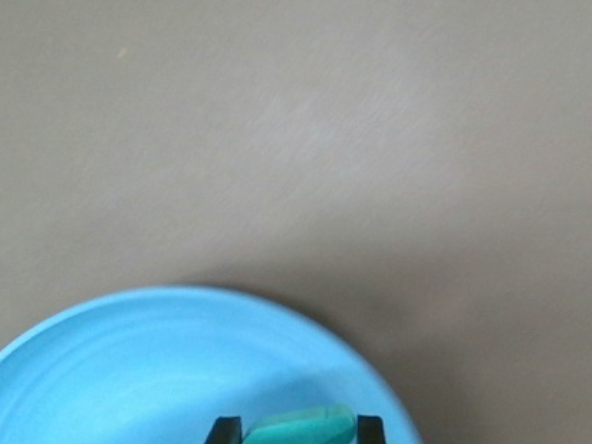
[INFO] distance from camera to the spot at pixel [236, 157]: 23.1 centimeters
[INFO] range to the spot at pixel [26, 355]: 21.7 centimeters
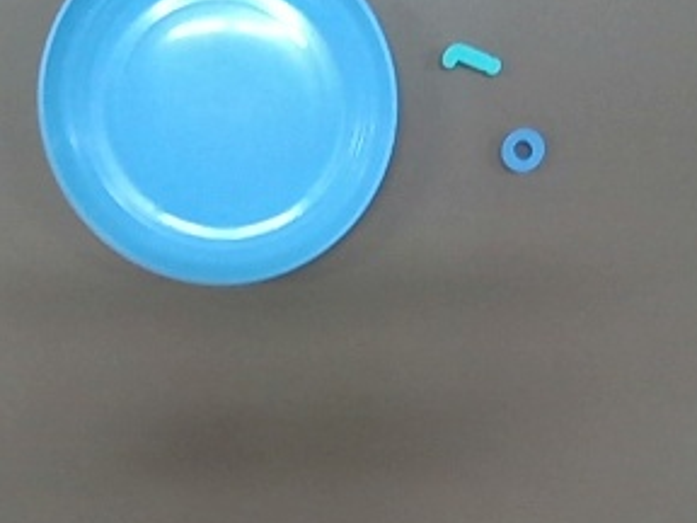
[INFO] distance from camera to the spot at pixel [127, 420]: 57.3 centimeters
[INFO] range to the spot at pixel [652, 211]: 56.2 centimeters
